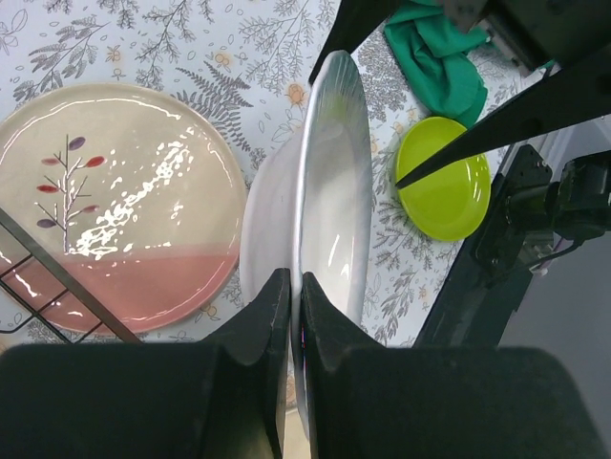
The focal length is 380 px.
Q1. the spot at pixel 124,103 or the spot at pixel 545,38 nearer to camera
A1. spot at pixel 545,38

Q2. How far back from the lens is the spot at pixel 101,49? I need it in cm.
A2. 32.1

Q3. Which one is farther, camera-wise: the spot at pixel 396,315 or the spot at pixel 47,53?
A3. spot at pixel 396,315

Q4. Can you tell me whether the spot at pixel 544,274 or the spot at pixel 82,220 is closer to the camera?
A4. spot at pixel 82,220

